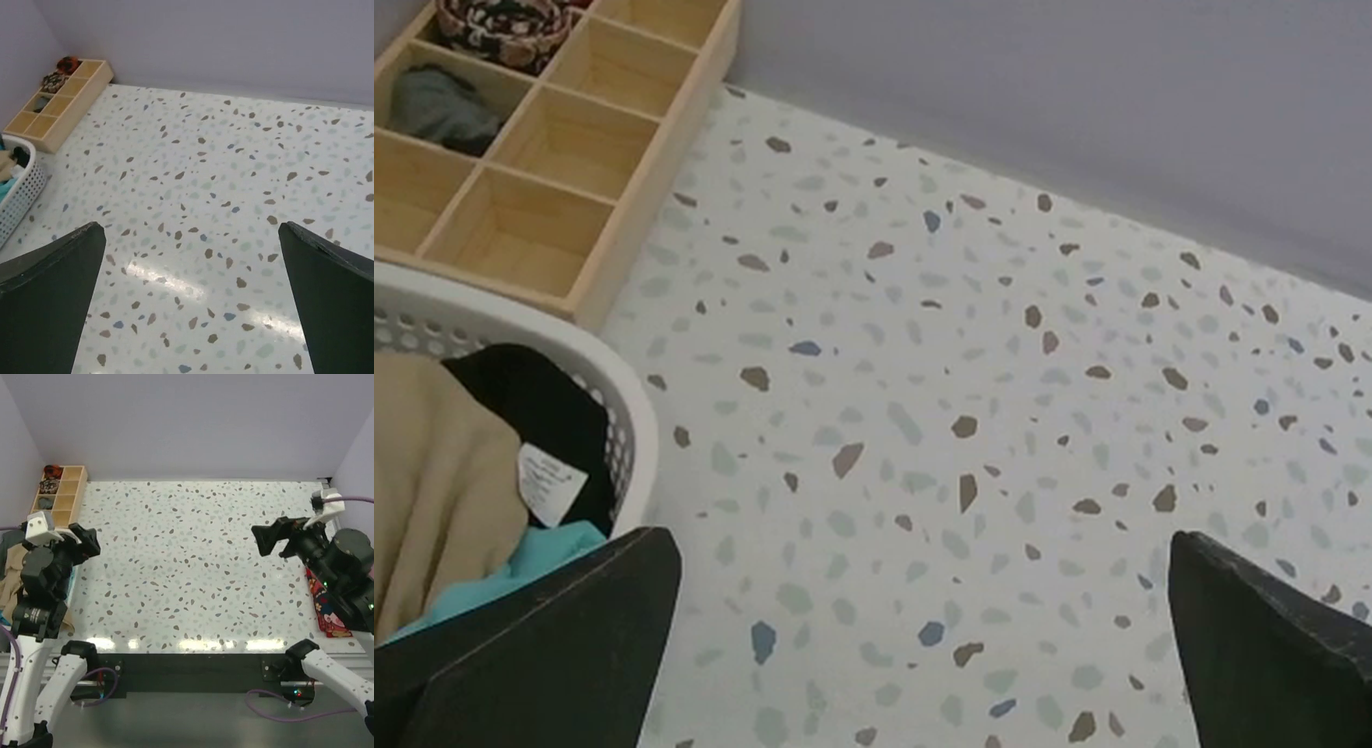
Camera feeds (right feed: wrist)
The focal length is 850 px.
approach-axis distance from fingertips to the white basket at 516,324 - 7.9 inches
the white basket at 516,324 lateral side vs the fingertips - left
